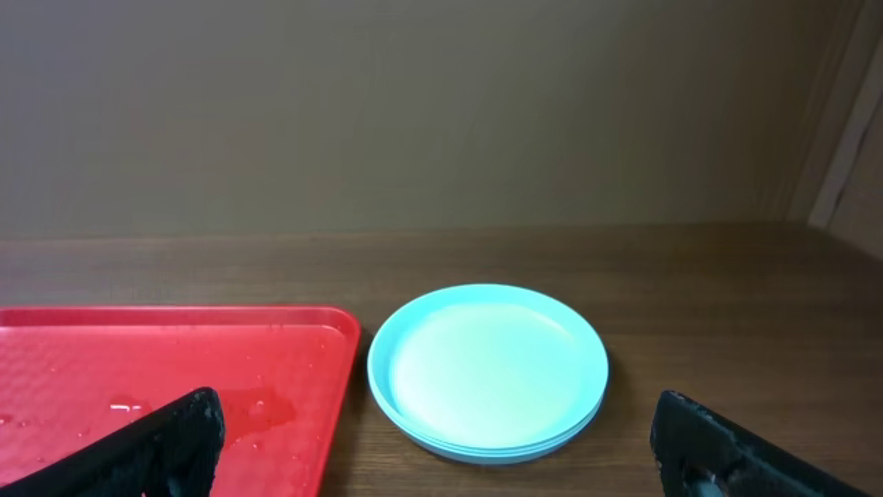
the tray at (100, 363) distance (gripper tips) = 419 millimeters
